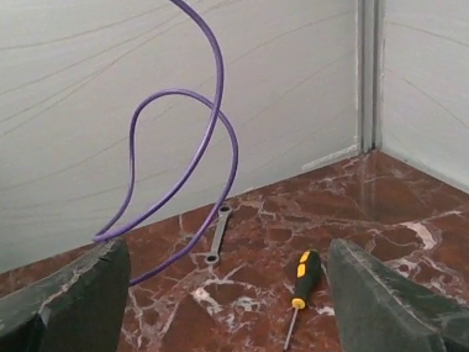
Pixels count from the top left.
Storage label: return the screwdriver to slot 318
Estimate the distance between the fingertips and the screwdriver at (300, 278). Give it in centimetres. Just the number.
40.6
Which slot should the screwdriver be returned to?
Slot 318
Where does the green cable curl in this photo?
The cable is purple, not green; it curls on the left side.
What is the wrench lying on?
The wrench is lying on a reddish-brown surface with a marble pattern.
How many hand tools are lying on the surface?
Two
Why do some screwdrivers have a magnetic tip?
A magnetic tip holds steel screws in place so they don't fall off while being positioned.
